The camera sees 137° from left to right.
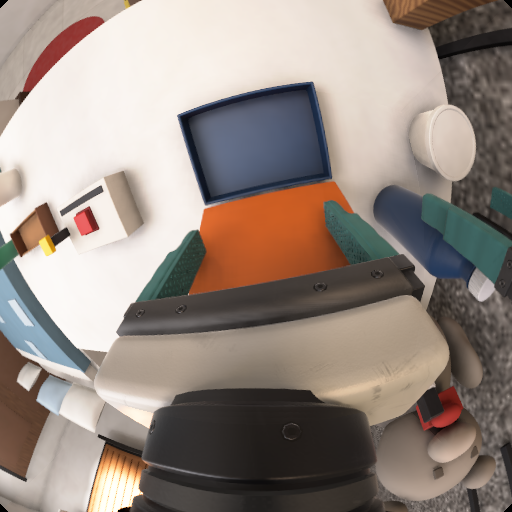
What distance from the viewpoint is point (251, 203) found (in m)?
0.235

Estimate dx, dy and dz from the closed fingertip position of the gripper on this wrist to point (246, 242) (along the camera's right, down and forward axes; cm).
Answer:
(-1.4, 1.2, 1.4)

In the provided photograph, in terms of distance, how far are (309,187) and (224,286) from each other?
5.77 inches

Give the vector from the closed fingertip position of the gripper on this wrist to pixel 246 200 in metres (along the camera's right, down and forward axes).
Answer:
(-0.016, -0.039, 0.057)

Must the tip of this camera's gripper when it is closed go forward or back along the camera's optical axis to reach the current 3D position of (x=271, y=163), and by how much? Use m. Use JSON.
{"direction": "forward", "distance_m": 0.068}

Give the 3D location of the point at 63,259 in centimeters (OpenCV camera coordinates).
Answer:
(-43.1, 0.8, 34.4)

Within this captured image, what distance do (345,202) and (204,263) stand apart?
0.500 feet

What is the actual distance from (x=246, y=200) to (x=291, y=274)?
0.116m

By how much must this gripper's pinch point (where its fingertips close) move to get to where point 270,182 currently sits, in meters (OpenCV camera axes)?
(0.013, -0.069, 0.080)

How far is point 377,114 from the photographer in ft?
0.687

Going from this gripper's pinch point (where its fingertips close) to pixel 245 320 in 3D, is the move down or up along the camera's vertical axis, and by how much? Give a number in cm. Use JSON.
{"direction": "down", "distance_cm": 4.5}

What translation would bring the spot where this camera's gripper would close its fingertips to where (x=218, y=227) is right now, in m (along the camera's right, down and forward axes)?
(-0.045, -0.005, 0.038)

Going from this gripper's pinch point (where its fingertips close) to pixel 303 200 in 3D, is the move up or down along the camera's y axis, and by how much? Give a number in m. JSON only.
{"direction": "up", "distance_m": 0.034}

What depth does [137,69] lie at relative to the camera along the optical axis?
0.182 m

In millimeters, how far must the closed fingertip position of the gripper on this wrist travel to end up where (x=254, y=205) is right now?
57

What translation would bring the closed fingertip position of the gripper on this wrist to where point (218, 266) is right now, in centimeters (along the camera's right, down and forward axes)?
(-3.8, 3.4, 0.4)

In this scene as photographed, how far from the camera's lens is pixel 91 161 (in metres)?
0.247

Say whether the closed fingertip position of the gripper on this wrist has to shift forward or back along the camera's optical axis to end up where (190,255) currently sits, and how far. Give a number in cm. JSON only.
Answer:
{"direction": "back", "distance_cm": 2.5}

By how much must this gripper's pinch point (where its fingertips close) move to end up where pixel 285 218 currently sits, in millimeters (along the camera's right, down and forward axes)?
(24, -12, 23)

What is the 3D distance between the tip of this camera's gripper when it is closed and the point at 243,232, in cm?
3.0
